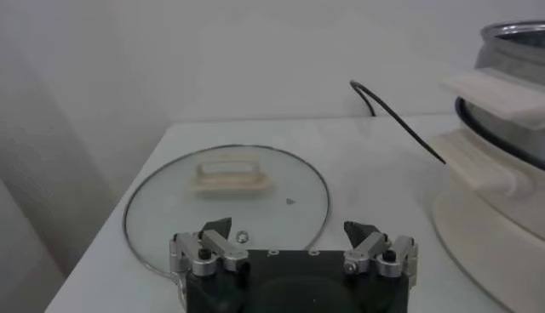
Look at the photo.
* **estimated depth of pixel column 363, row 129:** 58.0 centimetres
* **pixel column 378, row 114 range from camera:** 63.1 centimetres
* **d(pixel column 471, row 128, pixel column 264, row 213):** 25.0 centimetres
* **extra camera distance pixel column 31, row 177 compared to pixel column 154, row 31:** 15.9 centimetres
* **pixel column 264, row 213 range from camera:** 37.3 centimetres
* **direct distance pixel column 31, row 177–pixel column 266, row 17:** 68.3 centimetres
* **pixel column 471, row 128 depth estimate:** 25.9 centimetres
